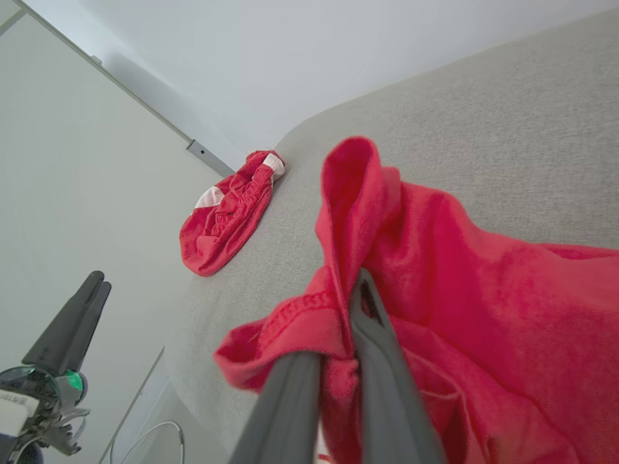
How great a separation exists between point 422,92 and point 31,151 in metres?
0.999

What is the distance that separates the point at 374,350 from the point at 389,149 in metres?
0.302

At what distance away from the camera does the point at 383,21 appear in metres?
0.570

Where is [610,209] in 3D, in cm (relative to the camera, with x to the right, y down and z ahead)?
(15.2, -1.2, 14.3)

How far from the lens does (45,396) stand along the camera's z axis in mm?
251

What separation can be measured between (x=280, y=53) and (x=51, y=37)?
25.77 inches

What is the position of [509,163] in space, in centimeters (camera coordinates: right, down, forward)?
(13.8, -4.8, 20.8)

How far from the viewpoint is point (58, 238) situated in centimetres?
92.8

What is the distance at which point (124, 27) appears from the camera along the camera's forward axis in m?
0.955

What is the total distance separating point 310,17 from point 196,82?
0.482 meters

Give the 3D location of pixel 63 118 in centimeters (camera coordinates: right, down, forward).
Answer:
(-65.6, -30.2, 93.7)

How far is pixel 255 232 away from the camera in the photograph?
17.88 inches

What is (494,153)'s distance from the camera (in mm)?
223

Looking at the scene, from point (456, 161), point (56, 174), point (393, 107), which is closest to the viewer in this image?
point (456, 161)

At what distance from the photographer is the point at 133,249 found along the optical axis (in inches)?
39.57

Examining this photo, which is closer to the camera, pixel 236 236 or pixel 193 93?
pixel 236 236

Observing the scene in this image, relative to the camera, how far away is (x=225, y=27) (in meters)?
0.771

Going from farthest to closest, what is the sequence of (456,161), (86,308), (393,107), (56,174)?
1. (56,174)
2. (393,107)
3. (86,308)
4. (456,161)

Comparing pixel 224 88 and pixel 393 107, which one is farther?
pixel 224 88

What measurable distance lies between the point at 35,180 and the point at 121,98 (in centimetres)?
32.2

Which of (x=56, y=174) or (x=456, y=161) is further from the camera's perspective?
(x=56, y=174)

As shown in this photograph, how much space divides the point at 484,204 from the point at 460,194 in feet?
0.077

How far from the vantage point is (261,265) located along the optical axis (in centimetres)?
38.1
